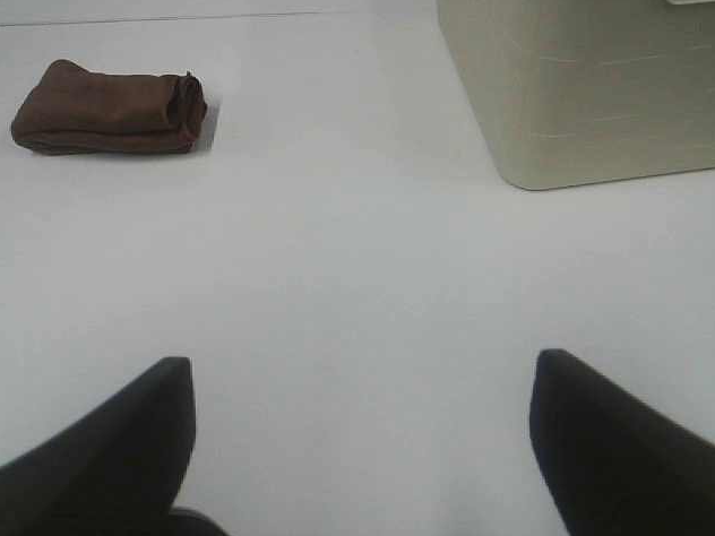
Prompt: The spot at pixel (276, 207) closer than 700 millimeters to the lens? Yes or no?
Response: Yes

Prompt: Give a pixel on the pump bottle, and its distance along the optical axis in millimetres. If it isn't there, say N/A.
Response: N/A

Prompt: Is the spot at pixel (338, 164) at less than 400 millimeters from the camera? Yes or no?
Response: No

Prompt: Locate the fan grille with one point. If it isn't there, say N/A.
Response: N/A

